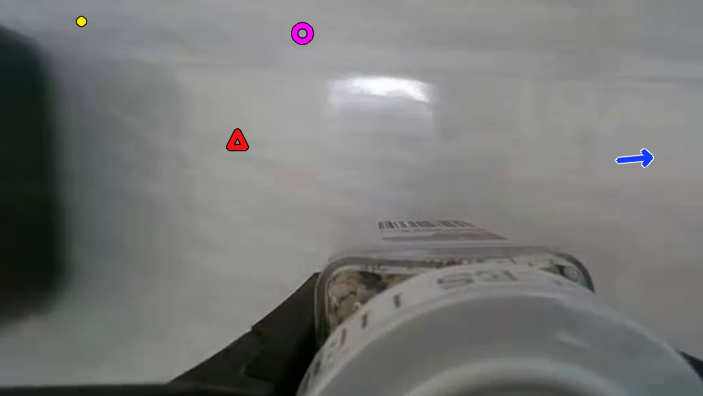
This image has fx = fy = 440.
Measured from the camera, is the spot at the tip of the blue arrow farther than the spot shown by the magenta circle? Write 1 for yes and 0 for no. 0
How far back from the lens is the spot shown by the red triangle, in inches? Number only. 7.2
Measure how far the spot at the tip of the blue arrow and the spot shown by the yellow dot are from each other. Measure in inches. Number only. 9.1
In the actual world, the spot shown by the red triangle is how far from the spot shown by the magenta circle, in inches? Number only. 1.9
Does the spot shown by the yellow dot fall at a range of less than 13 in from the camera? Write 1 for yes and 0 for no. 1
